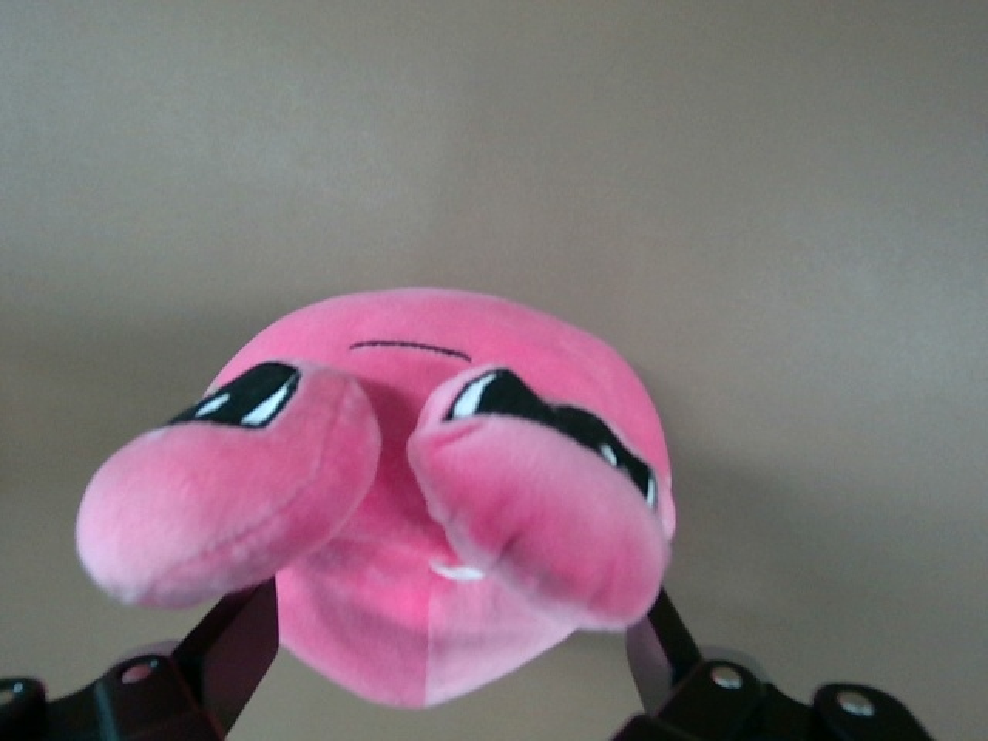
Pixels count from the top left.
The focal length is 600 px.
Camera frame question: should the TCP go up or down to point at the toy near 440,462?
Move up in the image.

